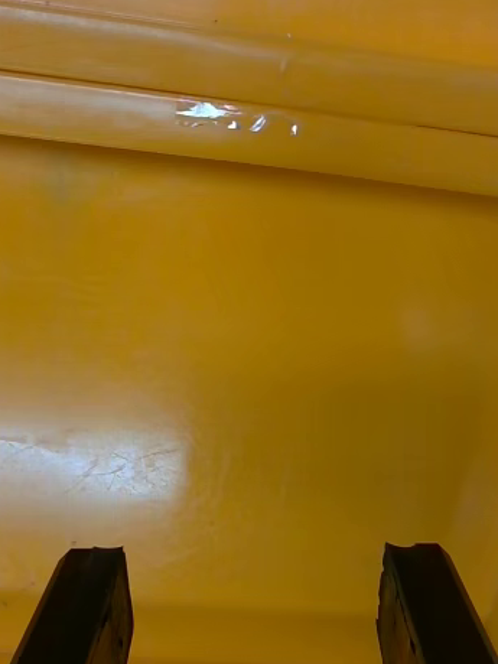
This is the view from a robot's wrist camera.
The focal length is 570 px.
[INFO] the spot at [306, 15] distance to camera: 18.7 centimeters
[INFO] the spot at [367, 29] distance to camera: 18.9 centimeters
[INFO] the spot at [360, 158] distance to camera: 14.5 centimeters
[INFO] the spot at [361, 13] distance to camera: 18.7 centimeters
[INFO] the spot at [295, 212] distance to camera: 21.4 centimeters
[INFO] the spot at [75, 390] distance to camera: 24.3 centimeters
